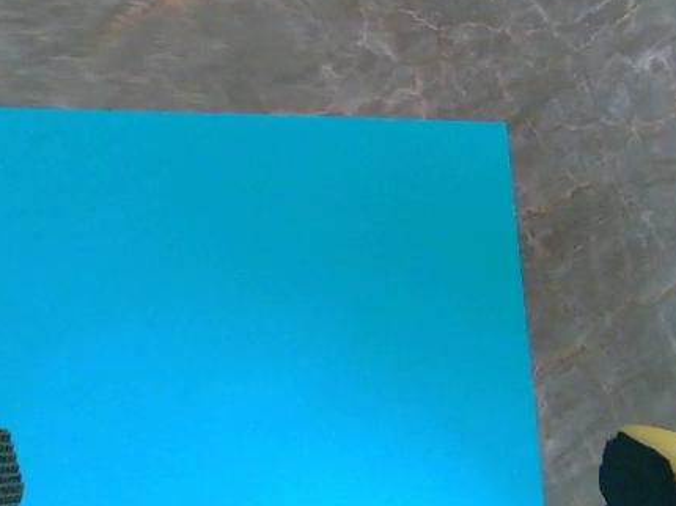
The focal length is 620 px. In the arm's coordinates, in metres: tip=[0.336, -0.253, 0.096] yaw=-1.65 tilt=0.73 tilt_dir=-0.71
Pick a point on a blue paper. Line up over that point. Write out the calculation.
Blue paper: pixel (239, 329)
Going straight down, the gripper lands at: (159, 393)
Gap right in the picture ≈ 0.023 m
Gap up in the picture ≈ 0.016 m
Picture right, in the arm's axes = (cos(yaw), sin(yaw)) = (cos(-1.65), sin(-1.65)) = (-0.079, -0.997)
Picture up, in the arm's axes = (-sin(yaw), cos(yaw)) = (0.997, -0.079)
Move = gap right · picture right + gap up · picture up = 0.023 · (-0.079, -0.997) + 0.016 · (0.997, -0.079) = (0.014, -0.024) m
New position = tip + move = (0.336, -0.253) + (0.014, -0.024) = (0.350, -0.277) m
Distance to move = √(0.014² + (-0.024)²) = 0.028 m
Lined up before moving (within 0.02 m)? 0.028 ≥ 0.02, so no
